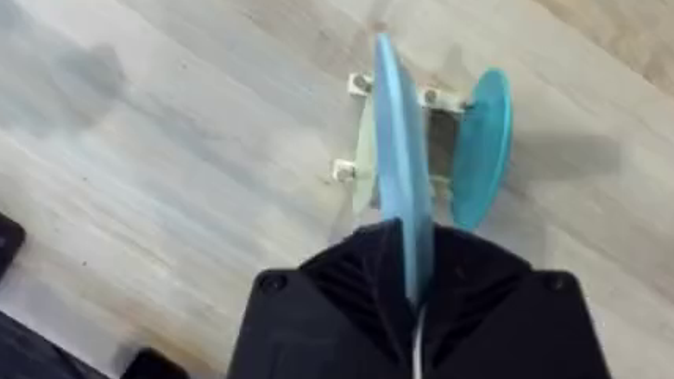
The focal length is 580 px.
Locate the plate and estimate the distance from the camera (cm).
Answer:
(402, 170), 16.4 cm

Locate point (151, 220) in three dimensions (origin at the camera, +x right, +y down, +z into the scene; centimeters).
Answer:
(-14.9, 2.6, 49.2)

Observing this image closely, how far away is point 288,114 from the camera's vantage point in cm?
47.0

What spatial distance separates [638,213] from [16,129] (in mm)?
506

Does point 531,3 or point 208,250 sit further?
point 208,250

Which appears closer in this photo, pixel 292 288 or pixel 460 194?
pixel 292 288

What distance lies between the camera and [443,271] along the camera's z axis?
166 millimetres

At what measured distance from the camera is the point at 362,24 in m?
0.456

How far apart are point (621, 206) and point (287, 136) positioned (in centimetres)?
27.7

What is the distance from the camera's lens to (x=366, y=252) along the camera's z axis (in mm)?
174

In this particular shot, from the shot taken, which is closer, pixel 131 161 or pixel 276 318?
pixel 276 318

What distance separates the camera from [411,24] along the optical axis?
0.451 meters

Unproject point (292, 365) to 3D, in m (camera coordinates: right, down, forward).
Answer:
(-0.010, 0.042, 0.141)

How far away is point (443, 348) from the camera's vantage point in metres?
0.144

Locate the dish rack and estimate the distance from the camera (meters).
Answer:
[359,84], 0.445 meters

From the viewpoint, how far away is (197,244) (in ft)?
1.605

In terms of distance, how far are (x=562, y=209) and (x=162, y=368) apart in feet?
1.157

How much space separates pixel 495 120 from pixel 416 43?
4.94 inches

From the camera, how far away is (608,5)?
431 mm
